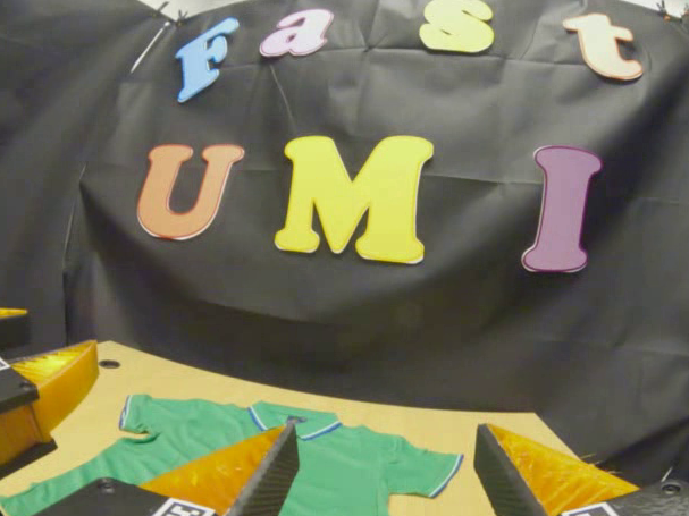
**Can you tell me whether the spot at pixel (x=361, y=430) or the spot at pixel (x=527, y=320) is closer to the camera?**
spot at pixel (x=361, y=430)

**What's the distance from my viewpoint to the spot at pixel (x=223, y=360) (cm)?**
84.0

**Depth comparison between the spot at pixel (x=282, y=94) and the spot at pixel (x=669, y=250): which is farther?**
spot at pixel (x=282, y=94)

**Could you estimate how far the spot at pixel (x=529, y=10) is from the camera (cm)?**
68.4

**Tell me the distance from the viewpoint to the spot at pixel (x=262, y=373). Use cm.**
82.1

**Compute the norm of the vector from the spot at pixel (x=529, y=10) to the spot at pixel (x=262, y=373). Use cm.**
131.0

